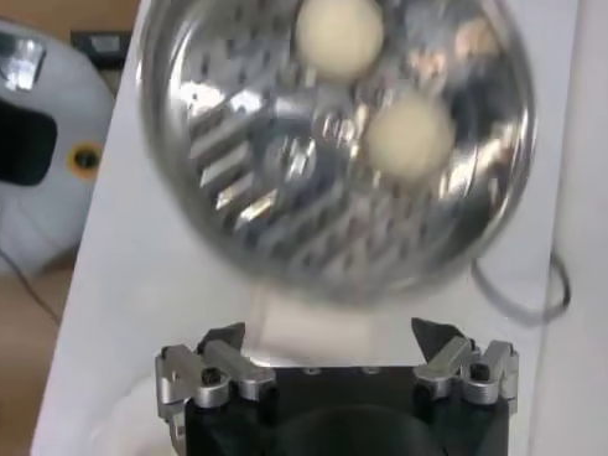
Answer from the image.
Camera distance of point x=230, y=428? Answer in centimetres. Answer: 13.4 centimetres
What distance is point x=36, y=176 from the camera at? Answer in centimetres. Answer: 90.5 centimetres
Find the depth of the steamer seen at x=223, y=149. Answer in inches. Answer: 13.5 inches
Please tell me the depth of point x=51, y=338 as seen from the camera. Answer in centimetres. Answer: 109.1 centimetres
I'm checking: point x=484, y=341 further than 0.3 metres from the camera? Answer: yep
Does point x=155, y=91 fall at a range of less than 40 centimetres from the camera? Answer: yep
